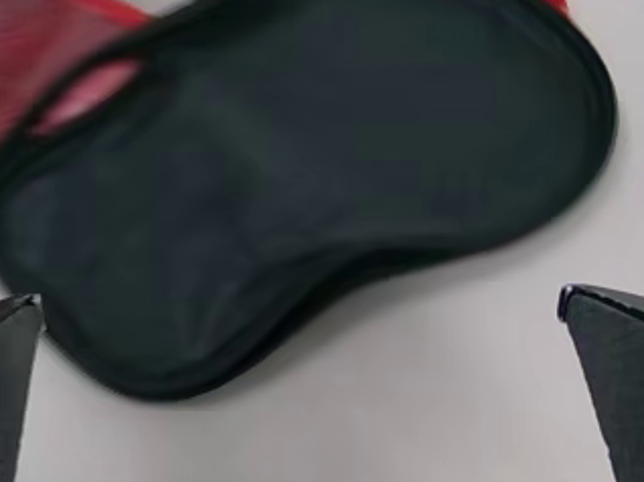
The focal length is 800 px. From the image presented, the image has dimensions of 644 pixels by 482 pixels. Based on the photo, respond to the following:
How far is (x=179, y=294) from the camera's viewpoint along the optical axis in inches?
9.41

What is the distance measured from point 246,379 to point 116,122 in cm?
10.0

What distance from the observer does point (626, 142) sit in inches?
12.97

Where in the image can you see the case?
(288, 169)

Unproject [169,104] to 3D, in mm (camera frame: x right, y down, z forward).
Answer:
(-54, -48, 277)

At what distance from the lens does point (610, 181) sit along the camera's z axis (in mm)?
315

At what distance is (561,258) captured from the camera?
28.8 centimetres

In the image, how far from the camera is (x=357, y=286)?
0.832 feet

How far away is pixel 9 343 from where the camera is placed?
0.284 feet

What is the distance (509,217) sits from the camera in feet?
0.905

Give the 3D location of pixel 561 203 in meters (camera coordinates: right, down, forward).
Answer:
(0.081, -0.013, 0.286)

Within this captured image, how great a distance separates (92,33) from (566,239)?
185mm

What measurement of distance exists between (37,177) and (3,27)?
6.5 centimetres

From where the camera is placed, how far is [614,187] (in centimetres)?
31.4

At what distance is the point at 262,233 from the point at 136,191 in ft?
0.144
